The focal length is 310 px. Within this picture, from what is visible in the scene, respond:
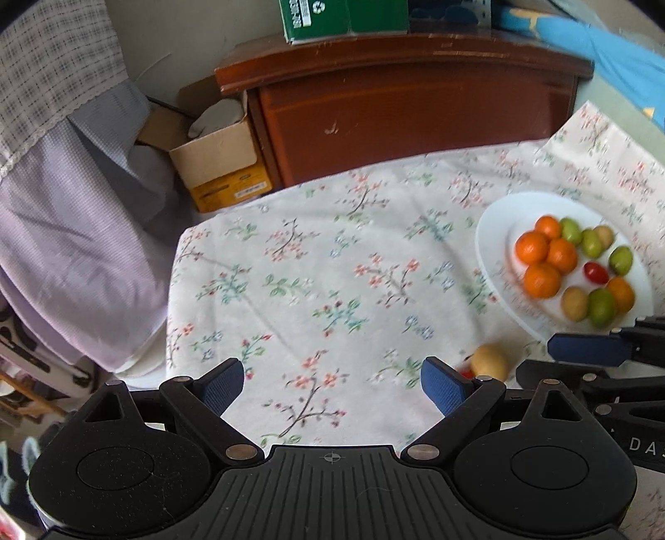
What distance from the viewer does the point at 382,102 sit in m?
0.285

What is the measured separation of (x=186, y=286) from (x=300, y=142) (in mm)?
191

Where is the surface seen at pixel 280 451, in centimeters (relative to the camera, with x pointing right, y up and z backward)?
(-1.2, -3.6, -6.0)

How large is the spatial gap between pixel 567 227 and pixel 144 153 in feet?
1.753

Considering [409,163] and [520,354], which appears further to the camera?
[409,163]

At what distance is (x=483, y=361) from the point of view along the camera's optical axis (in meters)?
0.184

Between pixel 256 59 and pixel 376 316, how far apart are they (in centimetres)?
24.9

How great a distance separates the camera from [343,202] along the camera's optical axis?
0.330 metres

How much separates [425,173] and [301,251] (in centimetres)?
17.3

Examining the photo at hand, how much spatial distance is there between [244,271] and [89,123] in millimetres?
308

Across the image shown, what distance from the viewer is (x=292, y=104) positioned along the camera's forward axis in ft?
0.881

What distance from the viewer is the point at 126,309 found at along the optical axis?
432 mm

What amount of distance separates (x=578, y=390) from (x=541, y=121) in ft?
1.341

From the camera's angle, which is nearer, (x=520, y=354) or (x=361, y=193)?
(x=520, y=354)

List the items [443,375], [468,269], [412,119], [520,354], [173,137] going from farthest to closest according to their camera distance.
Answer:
[173,137]
[412,119]
[468,269]
[520,354]
[443,375]

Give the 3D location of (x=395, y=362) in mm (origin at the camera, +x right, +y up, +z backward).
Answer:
(45, -54, -217)

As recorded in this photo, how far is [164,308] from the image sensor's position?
0.476 m

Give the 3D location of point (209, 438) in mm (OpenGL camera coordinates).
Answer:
(-30, -36, -64)

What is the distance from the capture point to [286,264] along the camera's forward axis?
0.290 meters

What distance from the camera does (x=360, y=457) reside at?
0.194ft

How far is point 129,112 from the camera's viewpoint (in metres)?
0.348

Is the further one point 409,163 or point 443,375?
point 409,163

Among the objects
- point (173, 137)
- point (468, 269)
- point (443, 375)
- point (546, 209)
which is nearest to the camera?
point (443, 375)
